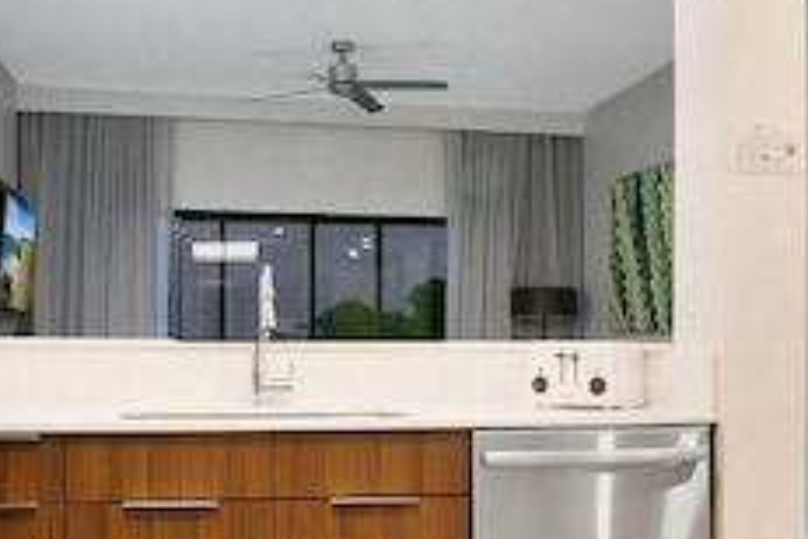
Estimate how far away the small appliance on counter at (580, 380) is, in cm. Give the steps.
Opposite edges: (529, 375), (647, 375)
Actual span ≈ 34.3 cm
Span in the image = 647 - 529 = 118 px
Focal length ≈ 1100 px
Distance = focal length · actual span / span in the image = 1100 · 34.3 / 118 = 319.7 cm
